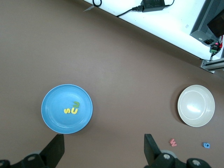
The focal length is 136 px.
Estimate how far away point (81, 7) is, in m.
0.59
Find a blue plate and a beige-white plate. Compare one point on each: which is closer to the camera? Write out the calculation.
Blue plate: at (57, 120), depth ≈ 55.0 cm
Beige-white plate: at (191, 117), depth ≈ 64.9 cm
Depths: 55.0 < 64.9
Closer to the camera: blue plate
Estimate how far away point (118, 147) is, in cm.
59.4
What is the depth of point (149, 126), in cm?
62.1
